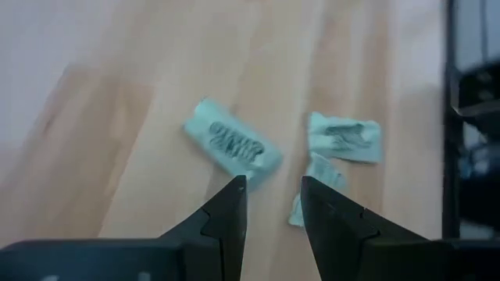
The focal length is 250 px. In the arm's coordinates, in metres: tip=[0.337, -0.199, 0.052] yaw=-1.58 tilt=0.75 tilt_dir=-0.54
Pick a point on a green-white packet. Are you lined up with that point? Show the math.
Green-white packet: pixel (322, 170)
Spot straight below the gripper: (240, 193)
Error right in the image: about 0.052 m
Error up in the image: about 0.014 m
Image right, in the arm's axes = (cos(yaw), sin(yaw)) = (cos(-1.58), sin(-1.58)) = (-0.009, -1.000)
Image up, in the arm's axes = (-sin(yaw), cos(yaw)) = (1.000, -0.009)
Move = error right * image right + error up * image up = 0.052 * (-0.009, -1.000) + 0.014 * (1.000, -0.009) = (0.014, -0.052) m
Target = tip + move = (0.337, -0.199) + (0.014, -0.052) = (0.351, -0.251) m
Length of the move = sqrt(0.014^2 + (-0.052)^2) = 0.054 m
Lined up (within 0.02 m)? 0.054 >= 0.02, so no
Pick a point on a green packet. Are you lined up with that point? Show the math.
Green packet: pixel (240, 149)
Spot straight below the gripper: (240, 193)
Error right in the image: about -0.002 m
Error up in the image: about 0.024 m
Image right, in the arm's axes = (cos(yaw), sin(yaw)) = (cos(-1.58), sin(-1.58)) = (-0.009, -1.000)
Image up, in the arm's axes = (-sin(yaw), cos(yaw)) = (1.000, -0.009)
Move = error right * image right + error up * image up = -0.002 * (-0.009, -1.000) + 0.024 * (1.000, -0.009) = (0.024, 0.002) m
Target = tip + move = (0.337, -0.199) + (0.024, 0.002) = (0.361, -0.197) m
Length of the move = sqrt(0.024^2 + 0.002^2) = 0.024 m
Lined up (within 0.02 m)? 0.024 >= 0.02, so no
